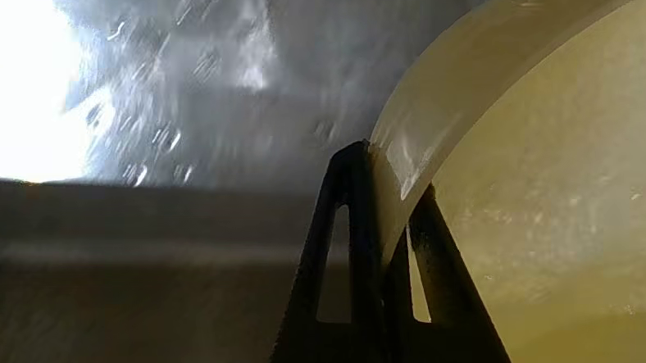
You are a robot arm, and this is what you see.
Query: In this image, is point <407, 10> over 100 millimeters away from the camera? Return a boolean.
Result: True
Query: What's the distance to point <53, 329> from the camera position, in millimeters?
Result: 271
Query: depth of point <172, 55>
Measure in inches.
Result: 11.7
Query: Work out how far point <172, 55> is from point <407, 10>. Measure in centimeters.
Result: 14.3
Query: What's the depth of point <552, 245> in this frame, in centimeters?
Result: 16.7
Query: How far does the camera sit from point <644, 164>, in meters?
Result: 0.157
